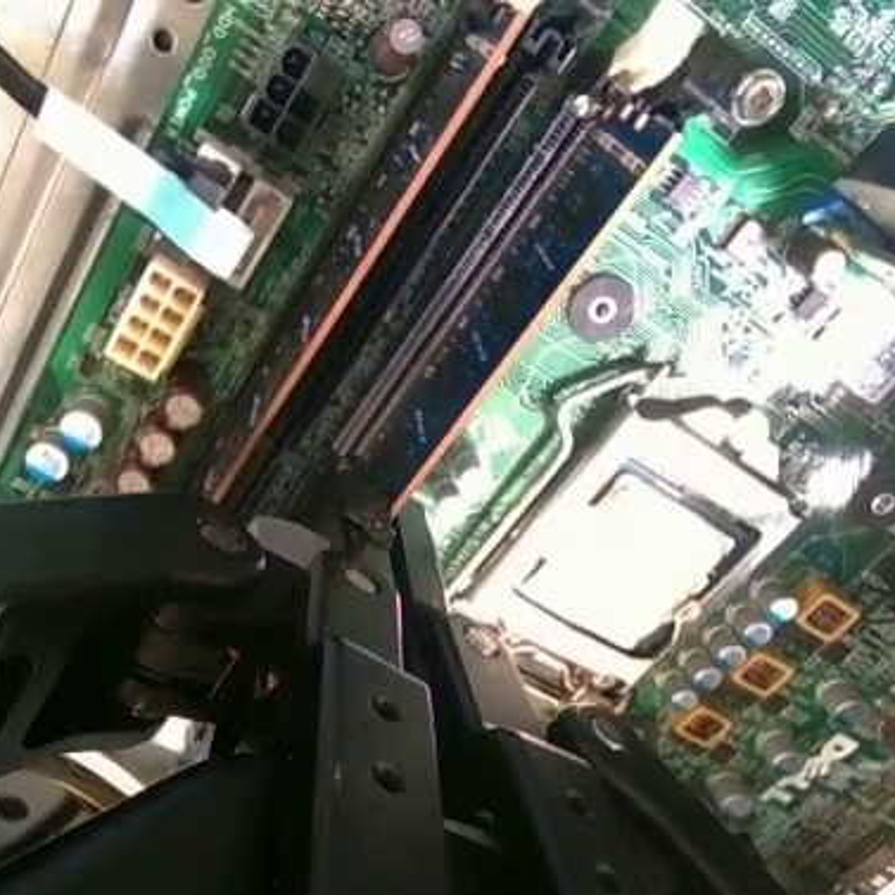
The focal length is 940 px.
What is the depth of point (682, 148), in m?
0.152
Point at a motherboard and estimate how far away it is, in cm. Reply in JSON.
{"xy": [665, 290], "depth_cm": 16.5}
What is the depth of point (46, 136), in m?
0.139
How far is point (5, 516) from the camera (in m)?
0.095
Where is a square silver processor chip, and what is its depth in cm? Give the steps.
Location: (654, 528)
Endpoints: (533, 644), (722, 454)
Span in pixels = √((722 - 533)² + (644 - 454)²) = 268 px
Actual span ≈ 5.5 cm
Distance = focal length · actual span / span in pixels = 940 · 5.5 / 268 = 19.3 cm
